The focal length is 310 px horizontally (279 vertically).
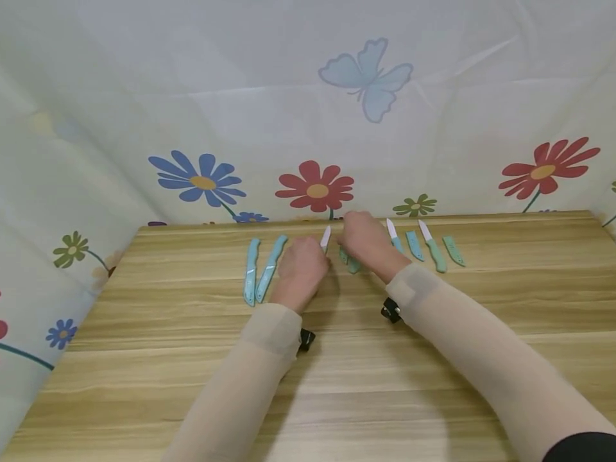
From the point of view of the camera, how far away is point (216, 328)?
0.558m

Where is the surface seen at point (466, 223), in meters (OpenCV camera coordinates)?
(0.342, -0.019, 0.642)

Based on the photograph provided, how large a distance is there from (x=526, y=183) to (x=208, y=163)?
23.39 inches

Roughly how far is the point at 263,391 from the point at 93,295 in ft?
1.453

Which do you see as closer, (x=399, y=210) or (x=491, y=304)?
(x=491, y=304)

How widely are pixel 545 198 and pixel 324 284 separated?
1.675 ft

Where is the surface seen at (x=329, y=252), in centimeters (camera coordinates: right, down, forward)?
(4.3, 4.7, 62.7)

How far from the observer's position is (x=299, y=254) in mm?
514

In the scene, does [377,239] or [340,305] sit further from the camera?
[340,305]

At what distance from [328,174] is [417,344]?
13.82 inches

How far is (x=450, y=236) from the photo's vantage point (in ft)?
2.016

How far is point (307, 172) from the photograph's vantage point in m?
0.570

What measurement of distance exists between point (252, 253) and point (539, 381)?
20.32 inches

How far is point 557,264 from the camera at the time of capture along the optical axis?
21.12 inches

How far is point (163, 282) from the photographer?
2.098 feet

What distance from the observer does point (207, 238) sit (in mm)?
713

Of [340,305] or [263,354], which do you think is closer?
[263,354]

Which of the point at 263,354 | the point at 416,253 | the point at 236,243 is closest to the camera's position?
the point at 263,354

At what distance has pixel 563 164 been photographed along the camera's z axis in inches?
20.30

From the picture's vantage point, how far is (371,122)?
0.475 meters

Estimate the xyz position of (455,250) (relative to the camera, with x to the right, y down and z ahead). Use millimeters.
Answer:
(290, 43, 589)

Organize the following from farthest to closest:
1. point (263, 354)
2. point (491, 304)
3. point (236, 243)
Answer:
1. point (236, 243)
2. point (491, 304)
3. point (263, 354)

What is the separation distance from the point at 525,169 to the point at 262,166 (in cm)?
47.9
